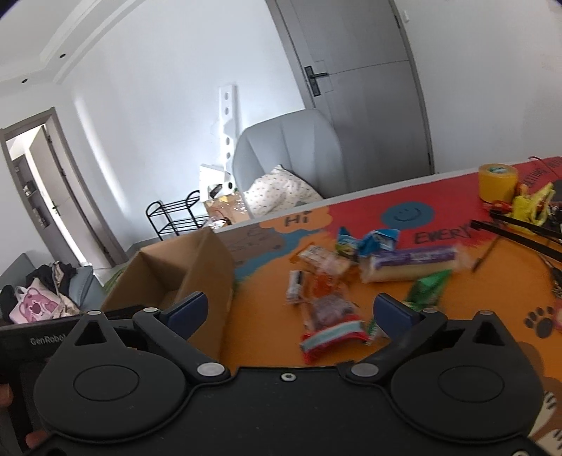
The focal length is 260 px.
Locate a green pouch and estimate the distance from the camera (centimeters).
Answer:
[427, 288], 23.3 centimeters

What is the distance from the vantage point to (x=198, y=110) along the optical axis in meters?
1.873

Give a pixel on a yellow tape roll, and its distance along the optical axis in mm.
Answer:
(499, 182), 327 mm

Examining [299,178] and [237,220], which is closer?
[299,178]

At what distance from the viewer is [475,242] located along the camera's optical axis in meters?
0.305

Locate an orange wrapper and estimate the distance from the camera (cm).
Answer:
(325, 286), 30.8 cm

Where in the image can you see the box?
[175,280]

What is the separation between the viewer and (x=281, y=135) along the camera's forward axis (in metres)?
1.082

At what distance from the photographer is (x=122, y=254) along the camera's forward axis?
8.576 feet

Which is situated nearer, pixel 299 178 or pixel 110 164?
pixel 299 178

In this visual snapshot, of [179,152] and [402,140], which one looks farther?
[179,152]

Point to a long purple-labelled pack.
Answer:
(410, 268)

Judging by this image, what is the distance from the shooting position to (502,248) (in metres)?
0.273

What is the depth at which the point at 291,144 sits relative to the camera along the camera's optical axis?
1082 millimetres

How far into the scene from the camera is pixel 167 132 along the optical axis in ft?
6.554

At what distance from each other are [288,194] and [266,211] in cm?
11.0

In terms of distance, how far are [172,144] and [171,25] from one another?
109.1 centimetres

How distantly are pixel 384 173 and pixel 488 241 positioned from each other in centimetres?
179.0

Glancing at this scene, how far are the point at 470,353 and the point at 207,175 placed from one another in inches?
82.18

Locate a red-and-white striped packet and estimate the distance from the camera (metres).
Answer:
[331, 333], 0.248 metres

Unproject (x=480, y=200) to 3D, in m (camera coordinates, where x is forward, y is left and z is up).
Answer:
(0.378, -0.346, 0.057)

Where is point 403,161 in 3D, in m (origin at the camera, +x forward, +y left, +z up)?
(1.867, -0.902, 0.553)

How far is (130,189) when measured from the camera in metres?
2.383
